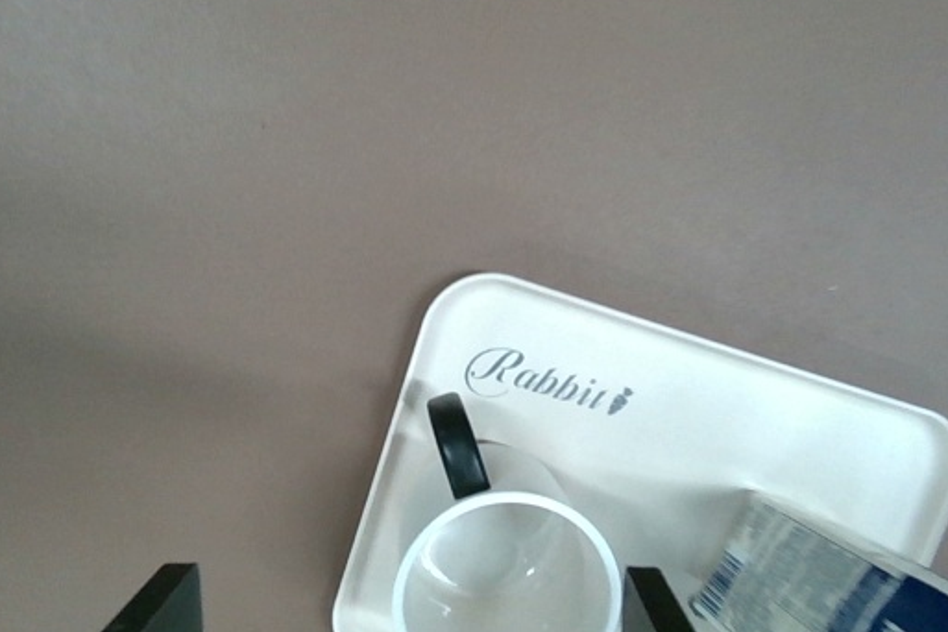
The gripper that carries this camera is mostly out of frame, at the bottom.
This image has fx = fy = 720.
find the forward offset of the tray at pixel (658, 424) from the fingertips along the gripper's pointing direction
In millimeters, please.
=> I'd say 218 millimeters.
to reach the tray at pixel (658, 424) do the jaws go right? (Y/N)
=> Y.
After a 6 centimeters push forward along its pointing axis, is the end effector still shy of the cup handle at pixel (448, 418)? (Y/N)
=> Y.
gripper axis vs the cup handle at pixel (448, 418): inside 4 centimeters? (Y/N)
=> Y.
